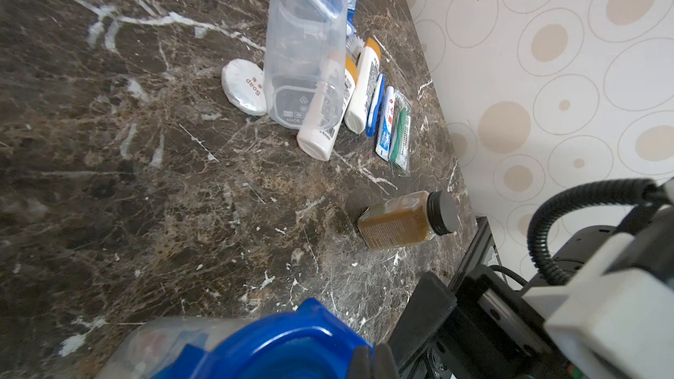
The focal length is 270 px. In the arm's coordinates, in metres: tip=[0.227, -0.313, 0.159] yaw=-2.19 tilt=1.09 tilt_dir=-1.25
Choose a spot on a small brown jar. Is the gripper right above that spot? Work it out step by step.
Small brown jar: pixel (405, 221)
Where the gripper would land: (206, 332)
Error right in the picture ≈ 0.150 m
Error up in the picture ≈ 0.095 m
Picture right, in the arm's axes = (cos(yaw), sin(yaw)) = (cos(-2.19), sin(-2.19)) = (-0.580, -0.814)
Picture up, in the arm's axes = (-sin(yaw), cos(yaw)) = (0.814, -0.580)
Move = error right × picture right + error up × picture up = 0.150 × (-0.580, -0.814) + 0.095 × (0.814, -0.580) = (-0.010, -0.177) m
Target = tip + move = (0.227, -0.313) + (-0.010, -0.177) = (0.217, -0.490) m
Distance to move = √((-0.010)² + (-0.177)²) = 0.177 m
Lined up (within 0.02 m)? 0.177 ≥ 0.02, so no
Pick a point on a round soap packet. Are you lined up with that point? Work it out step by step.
Round soap packet: pixel (242, 86)
Where the gripper would land: (206, 332)
Error right in the picture ≈ -0.009 m (measured in the arm's xy plane; from this camera angle, the point appears right of the landing spot)
Error up in the picture ≈ 0.184 m
Picture right, in the arm's axes = (cos(yaw), sin(yaw)) = (cos(-2.19), sin(-2.19)) = (-0.580, -0.814)
Picture up, in the arm's axes = (-sin(yaw), cos(yaw)) = (0.814, -0.580)
Move = error right × picture right + error up × picture up = -0.009 × (-0.580, -0.814) + 0.184 × (0.814, -0.580) = (0.155, -0.099) m
Target = tip + move = (0.227, -0.313) + (0.155, -0.099) = (0.382, -0.412) m
Distance to move = √(0.155² + (-0.099)²) = 0.184 m
Lined up (within 0.02 m)? 0.184 ≥ 0.02, so no
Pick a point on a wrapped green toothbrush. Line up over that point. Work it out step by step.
Wrapped green toothbrush: pixel (400, 137)
Where the gripper would land: (206, 332)
Error right in the picture ≈ 0.217 m
Error up in the picture ≈ 0.240 m
Picture right, in the arm's axes = (cos(yaw), sin(yaw)) = (cos(-2.19), sin(-2.19)) = (-0.580, -0.814)
Picture up, in the arm's axes = (-sin(yaw), cos(yaw)) = (0.814, -0.580)
Move = error right × picture right + error up × picture up = 0.217 × (-0.580, -0.814) + 0.240 × (0.814, -0.580) = (0.069, -0.316) m
Target = tip + move = (0.227, -0.313) + (0.069, -0.316) = (0.296, -0.629) m
Distance to move = √(0.069² + (-0.316)²) = 0.323 m
Lined up before the move (within 0.02 m)? 0.323 ≥ 0.02, so no
